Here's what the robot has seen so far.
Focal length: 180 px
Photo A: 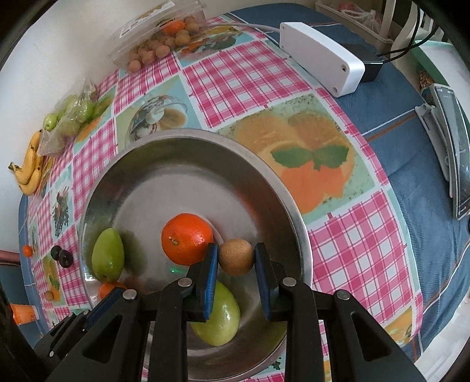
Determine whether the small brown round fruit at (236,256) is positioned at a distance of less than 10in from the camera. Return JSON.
{"estimate": true}
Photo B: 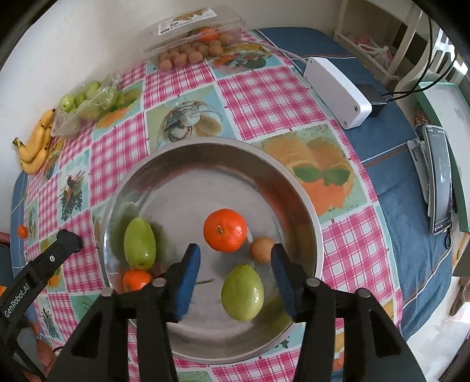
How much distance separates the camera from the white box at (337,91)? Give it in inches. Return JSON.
{"estimate_in": 6.8}
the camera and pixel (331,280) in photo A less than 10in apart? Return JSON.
{"estimate": true}
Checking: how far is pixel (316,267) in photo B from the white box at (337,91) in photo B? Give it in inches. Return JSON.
{"estimate_in": 8.3}
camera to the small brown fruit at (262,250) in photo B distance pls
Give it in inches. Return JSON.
{"estimate_in": 6.2}
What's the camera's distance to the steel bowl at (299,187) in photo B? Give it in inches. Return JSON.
{"estimate_in": 6.0}
